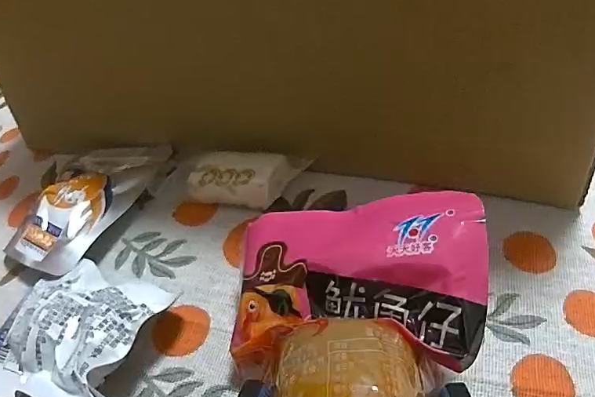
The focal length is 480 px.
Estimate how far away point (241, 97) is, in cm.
17.9
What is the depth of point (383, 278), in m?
0.120
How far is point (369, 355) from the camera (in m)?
0.101
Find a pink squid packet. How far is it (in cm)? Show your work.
Position in the image: (406, 260)
Edge pixels: (243, 275), (487, 282)
Size in the image = sqrt((487 - 243)^2 + (282 - 275)^2) = 244 px
Real size: about 6.6 cm
Distance from the camera = focal length * real size / size in the image = 480 * 6.6 / 244 = 13.0 cm
